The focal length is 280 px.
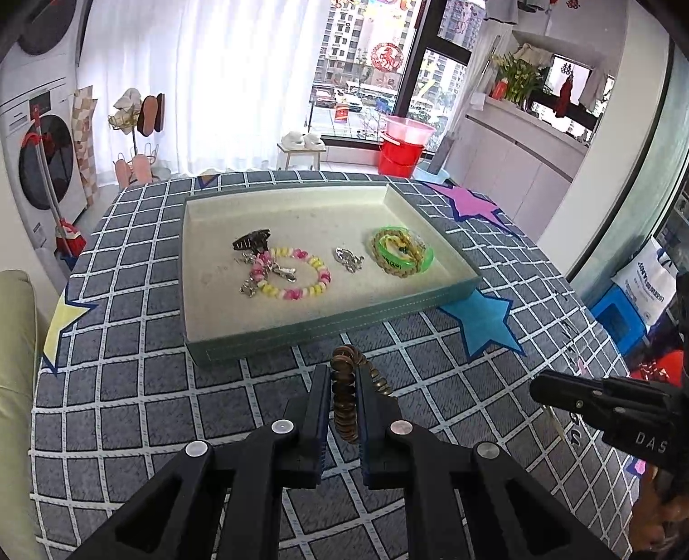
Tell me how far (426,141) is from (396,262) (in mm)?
1848

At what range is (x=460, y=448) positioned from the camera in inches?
2.73

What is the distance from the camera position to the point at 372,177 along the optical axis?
49.2cm

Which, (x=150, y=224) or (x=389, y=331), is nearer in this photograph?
(x=389, y=331)

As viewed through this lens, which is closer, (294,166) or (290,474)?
(290,474)

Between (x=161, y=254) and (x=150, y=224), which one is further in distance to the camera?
(x=150, y=224)

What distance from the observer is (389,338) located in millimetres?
238

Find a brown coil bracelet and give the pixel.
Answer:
[346,395]

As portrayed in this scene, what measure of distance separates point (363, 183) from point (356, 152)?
181.6 centimetres

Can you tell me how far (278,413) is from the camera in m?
0.172

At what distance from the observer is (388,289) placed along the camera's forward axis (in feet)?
0.916

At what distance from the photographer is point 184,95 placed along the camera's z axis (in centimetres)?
121.0

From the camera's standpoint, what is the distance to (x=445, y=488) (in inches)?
1.98

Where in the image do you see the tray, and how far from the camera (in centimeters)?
(322, 329), 21.1 centimeters

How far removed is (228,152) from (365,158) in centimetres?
103.5

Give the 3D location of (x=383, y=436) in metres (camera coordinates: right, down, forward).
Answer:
(0.012, 0.047, 0.074)

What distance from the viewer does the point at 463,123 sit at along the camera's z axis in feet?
6.038

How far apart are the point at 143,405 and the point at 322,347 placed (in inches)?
5.98

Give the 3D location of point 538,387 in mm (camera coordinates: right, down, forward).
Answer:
(126, 66, 138)
